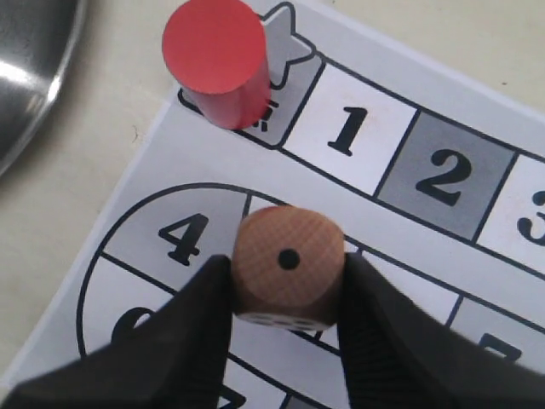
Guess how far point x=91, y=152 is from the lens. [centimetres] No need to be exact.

Approximately 19 cm.

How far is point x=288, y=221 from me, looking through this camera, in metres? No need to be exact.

Looks like 0.11 m.

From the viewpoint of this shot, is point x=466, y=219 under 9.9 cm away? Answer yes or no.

No.

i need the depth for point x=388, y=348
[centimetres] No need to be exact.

Roughly 8 cm.

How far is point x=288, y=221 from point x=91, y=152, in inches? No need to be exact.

I'd say 5 in.

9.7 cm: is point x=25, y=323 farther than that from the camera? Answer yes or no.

Yes.

